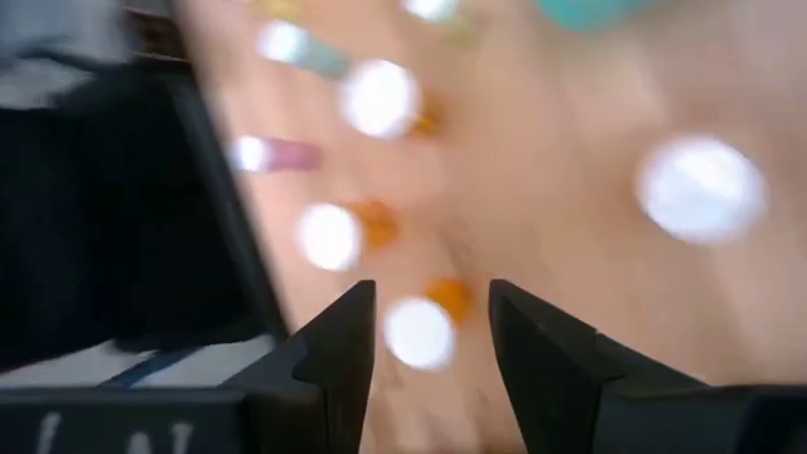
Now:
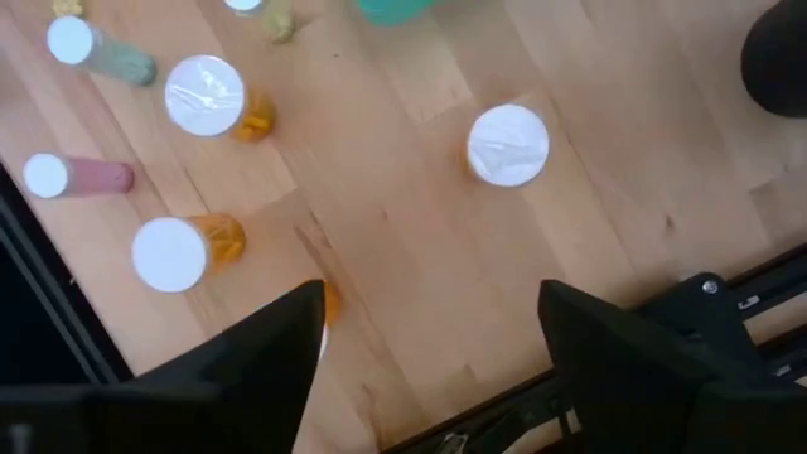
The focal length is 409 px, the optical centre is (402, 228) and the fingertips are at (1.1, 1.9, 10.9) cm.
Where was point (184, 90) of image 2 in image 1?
[359, 93]
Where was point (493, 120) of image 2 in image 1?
[678, 154]
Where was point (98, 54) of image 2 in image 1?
[297, 54]
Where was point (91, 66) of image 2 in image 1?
[289, 63]
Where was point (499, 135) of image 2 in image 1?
[682, 172]
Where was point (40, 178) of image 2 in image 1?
[244, 155]
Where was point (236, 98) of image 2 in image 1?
[395, 103]
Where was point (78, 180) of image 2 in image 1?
[270, 161]
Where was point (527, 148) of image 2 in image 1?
[716, 193]
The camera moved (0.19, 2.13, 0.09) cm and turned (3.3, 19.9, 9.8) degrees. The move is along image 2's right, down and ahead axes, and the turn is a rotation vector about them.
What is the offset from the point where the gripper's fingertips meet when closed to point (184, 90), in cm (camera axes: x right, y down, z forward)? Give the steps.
Same point in image 1: (359, 93)
Lens distortion: small
With the camera's turn undone = (359, 93) rotated by (-3.3, -19.9, -9.8) degrees = (182, 128)
Parallax in y = 128 - 90 = 38 px
Pixels from centre = 128 - 228 = -100 px
Depth = (focal length · move down - pixels from centre · move ahead) / parallax = (409 · 2.13 - (-100) · 0.09) / 38 = (871.17 - (-9)) / 38 = 880.17 / 38 = 23.2 cm
Right of the camera ≈ -12.5 cm
Down from the camera ≈ -8.0 cm
From the fingertips = (right, down, depth) - fingertips = (-12.5, -8.0, 23.2) - (1.1, 1.9, 10.9) = (-13.6, -9.9, 12.3) cm
Between the fingers? no
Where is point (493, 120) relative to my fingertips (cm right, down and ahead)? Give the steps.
Same point in image 1: (678, 154)
Lens distortion: small
With the camera's turn undone = (678, 154) rotated by (-3.3, -19.9, -9.8) degrees = (492, 159)
Parallax in y = 159 - 120 = 39 px
Pixels from centre = 159 - 228 = -69 px
Depth = (focal length · move down - pixels from centre · move ahead) / parallax = (409 · 2.13 - (-69) · 0.09) / 39 = (871.17 - (-6.21)) / 39 = 877.38 / 39 = 22.5 cm
Right of the camera = (x - centre x) · depth / focal length = (493 - 402) · 22.5 / 409 = 5.0 cm
Down from the camera = (y - centre y) · depth / focal length = (120 - 228) · 22.5 / 409 = -5.9 cm
From the fingertips = (right, down, depth) - fingertips = (5.0, -5.9, 22.5) - (1.1, 1.9, 10.9) = (3.9, -7.8, 11.6) cm
Between the fingers? no
